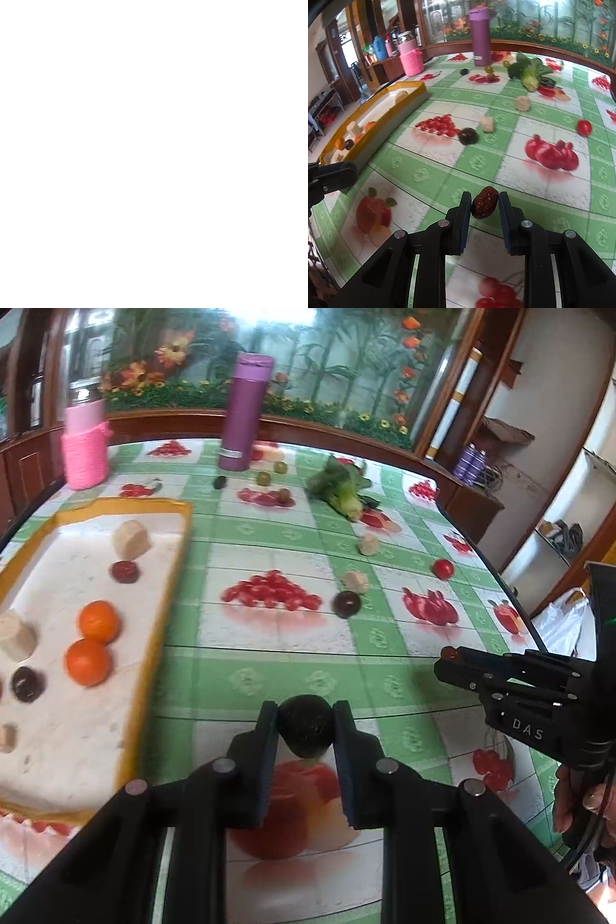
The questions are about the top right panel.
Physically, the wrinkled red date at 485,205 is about 3.0 cm in length.
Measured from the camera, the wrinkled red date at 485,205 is 11.5 cm away.
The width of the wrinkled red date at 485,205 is 2.0 cm.
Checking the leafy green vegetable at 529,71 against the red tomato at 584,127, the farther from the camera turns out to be the leafy green vegetable.
